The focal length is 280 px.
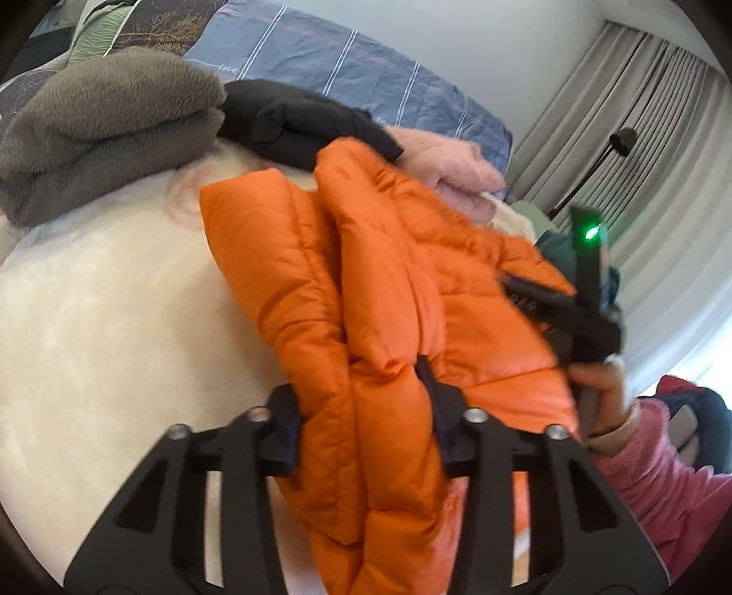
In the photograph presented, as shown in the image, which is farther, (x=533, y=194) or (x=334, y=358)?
(x=533, y=194)

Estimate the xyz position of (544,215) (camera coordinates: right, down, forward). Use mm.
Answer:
(891, -389, 1176)

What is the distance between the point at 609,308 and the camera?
148mm

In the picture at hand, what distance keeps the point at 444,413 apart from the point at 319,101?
352 mm

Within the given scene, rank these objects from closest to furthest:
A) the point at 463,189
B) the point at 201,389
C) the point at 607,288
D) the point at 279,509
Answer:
the point at 279,509, the point at 201,389, the point at 607,288, the point at 463,189

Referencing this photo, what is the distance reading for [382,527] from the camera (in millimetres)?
65

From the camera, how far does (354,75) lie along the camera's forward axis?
0.813 meters

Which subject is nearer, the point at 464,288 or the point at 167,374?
the point at 167,374

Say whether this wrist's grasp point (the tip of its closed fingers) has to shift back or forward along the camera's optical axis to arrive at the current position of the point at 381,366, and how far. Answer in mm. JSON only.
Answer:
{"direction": "back", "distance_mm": 41}

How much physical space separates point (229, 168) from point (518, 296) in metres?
0.288

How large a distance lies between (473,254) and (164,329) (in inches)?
8.53

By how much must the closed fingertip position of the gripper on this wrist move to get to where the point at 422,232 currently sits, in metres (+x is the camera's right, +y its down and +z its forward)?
(0.039, -0.077, 0.059)

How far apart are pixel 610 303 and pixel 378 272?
0.180 metres

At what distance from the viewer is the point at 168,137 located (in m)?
0.175

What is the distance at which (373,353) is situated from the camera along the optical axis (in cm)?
9.1

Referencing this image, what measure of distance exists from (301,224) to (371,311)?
5.0cm

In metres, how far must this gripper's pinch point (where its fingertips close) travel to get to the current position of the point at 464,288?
0.087

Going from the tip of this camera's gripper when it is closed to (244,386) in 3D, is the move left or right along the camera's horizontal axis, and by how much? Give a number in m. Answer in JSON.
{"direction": "left", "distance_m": 0.058}

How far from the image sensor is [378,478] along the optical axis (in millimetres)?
72

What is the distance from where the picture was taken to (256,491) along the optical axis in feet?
0.159

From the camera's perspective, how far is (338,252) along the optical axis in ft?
0.400

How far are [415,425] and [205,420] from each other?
90mm

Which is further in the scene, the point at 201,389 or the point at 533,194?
the point at 533,194

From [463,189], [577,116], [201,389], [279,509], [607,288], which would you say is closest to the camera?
[279,509]

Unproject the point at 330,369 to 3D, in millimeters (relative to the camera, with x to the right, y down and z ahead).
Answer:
(-12, 25, 89)

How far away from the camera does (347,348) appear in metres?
0.096

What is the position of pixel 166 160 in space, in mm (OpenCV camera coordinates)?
(-185, -122, 190)
